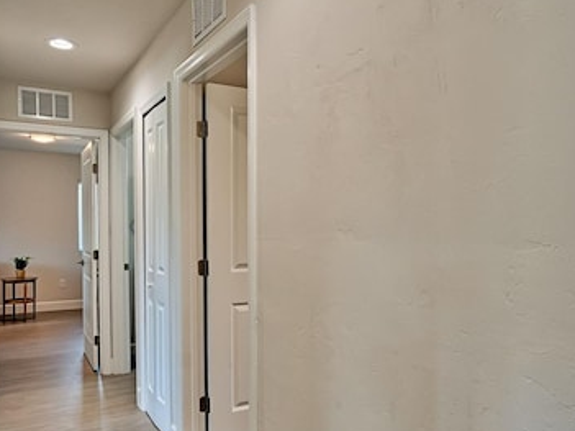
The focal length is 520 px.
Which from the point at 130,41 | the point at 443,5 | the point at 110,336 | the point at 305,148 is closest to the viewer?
the point at 443,5

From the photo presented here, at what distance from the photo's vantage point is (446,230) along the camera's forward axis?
119 centimetres

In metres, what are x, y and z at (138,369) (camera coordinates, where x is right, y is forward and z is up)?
(-1.08, 3.69, -1.12)

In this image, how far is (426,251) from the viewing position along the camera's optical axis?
1245 millimetres

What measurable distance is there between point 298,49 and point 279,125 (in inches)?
10.6

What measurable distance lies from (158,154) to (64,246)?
5464 mm

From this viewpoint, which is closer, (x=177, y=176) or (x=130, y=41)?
(x=177, y=176)

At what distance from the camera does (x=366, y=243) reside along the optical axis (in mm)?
1465

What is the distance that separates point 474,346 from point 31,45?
3.36m

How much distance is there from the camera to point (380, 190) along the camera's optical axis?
141 cm

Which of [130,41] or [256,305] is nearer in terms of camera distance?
[256,305]

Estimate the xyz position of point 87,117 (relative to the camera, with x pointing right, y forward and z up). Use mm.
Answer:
(-1684, 4446, 817)

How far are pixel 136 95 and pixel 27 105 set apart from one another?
114 cm

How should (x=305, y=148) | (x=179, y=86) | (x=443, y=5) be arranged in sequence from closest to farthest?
1. (x=443, y=5)
2. (x=305, y=148)
3. (x=179, y=86)

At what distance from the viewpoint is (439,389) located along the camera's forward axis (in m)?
1.19

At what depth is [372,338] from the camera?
1423 mm

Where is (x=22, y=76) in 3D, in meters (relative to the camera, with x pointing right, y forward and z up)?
(-2.03, 4.06, 1.05)

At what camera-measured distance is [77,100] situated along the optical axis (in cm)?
441

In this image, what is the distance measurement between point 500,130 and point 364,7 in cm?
62

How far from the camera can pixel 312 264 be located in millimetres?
1720

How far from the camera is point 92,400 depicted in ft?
12.5

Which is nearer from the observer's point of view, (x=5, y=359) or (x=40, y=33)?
(x=40, y=33)

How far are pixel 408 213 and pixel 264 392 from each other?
1.04 metres
